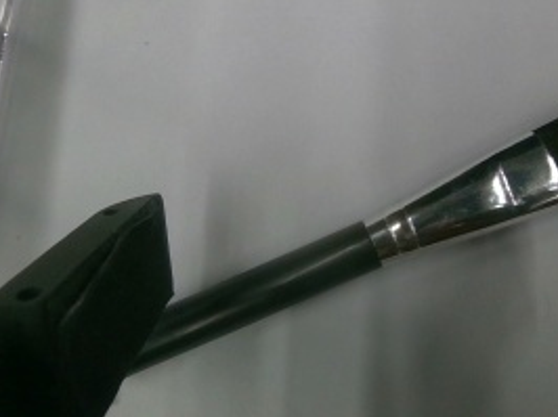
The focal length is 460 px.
How broad is the silver ferrule located at (510, 187), in cm? Digits only. Answer: 1.3
What's the z-distance of the silver ferrule located at (510, 187) from the camera, in cm? Digits only. Answer: 10.4
How long would the silver ferrule located at (510, 187) be if I held it up to a ruler, in cm? Digits only. Answer: 4.5
